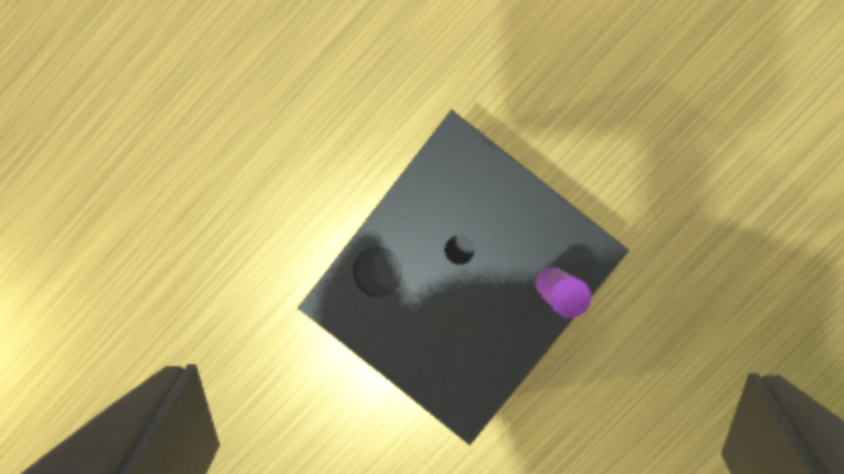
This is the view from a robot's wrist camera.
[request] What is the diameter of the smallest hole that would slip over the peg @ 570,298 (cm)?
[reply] 1
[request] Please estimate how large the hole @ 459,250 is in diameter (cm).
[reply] 1
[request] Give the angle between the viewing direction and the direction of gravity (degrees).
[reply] 6
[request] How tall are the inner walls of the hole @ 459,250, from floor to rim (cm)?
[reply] 2
